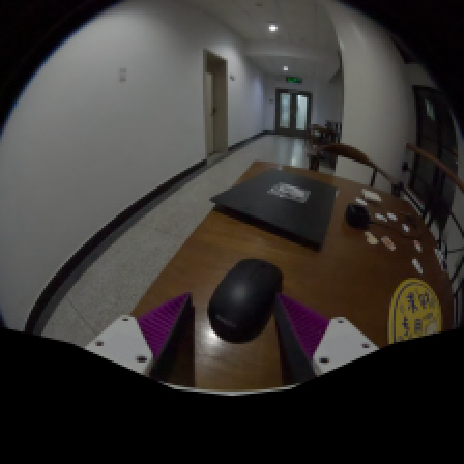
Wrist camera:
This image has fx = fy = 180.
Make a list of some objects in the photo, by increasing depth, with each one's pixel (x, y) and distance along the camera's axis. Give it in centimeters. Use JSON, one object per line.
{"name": "black computer mouse", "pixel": [241, 303], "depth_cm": 14.1}
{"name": "small black device", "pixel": [357, 216], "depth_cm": 30.6}
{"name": "black laptop", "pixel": [299, 208], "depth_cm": 34.4}
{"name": "wooden chair", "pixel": [351, 152], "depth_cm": 99.2}
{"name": "glass double door", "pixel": [293, 108], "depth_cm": 516.2}

